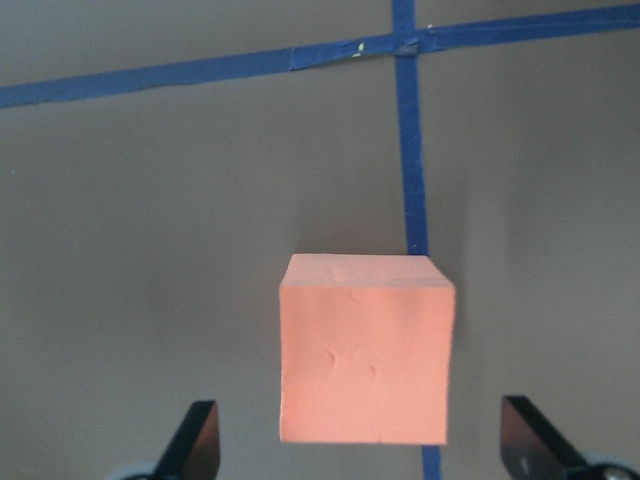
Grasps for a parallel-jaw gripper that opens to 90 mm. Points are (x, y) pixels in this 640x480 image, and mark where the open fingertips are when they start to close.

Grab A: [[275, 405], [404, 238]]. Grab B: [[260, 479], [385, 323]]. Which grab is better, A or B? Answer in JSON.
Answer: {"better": "A", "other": "finger_hits_object"}

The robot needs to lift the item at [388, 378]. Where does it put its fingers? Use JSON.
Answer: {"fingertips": [[262, 334], [457, 336]]}

